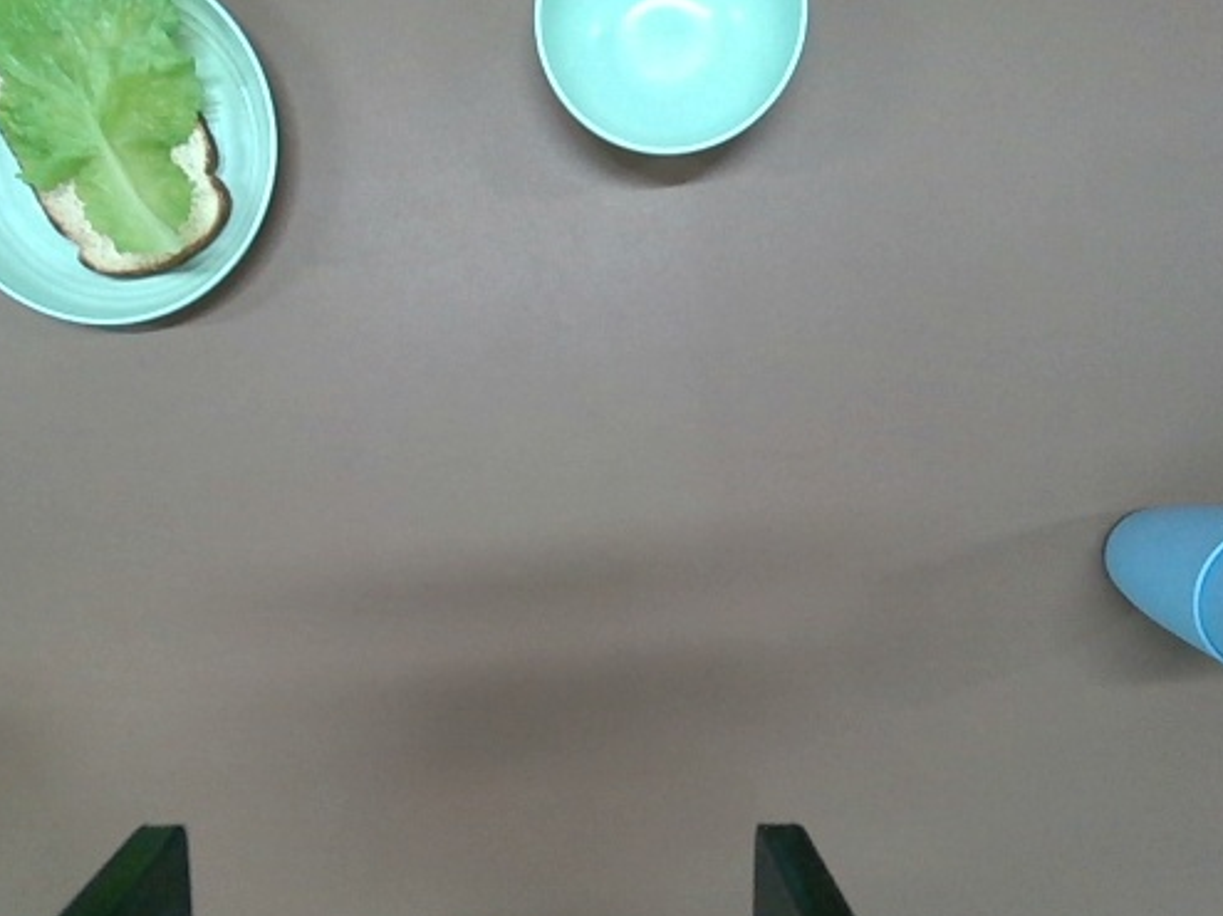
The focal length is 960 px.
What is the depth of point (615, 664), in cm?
56.8
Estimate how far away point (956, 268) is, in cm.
52.9
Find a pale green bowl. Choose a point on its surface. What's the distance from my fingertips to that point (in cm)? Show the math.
Where the fingertips would meet: pixel (474, 846), depth ≈ 16.4 cm
Pale green bowl: pixel (672, 11), depth ≈ 51.0 cm
Forward = object depth - fingertip depth = 51.0 - 16.4 = 34.6 cm
Right of the fingertips ≈ 8.4 cm
Down from the fingertips ≈ -31.5 cm
Distance = √(forward² + right² + down²) = √(34.6² + 8.4² + (-31.5)²) = 47.5 cm
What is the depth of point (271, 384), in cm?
55.4
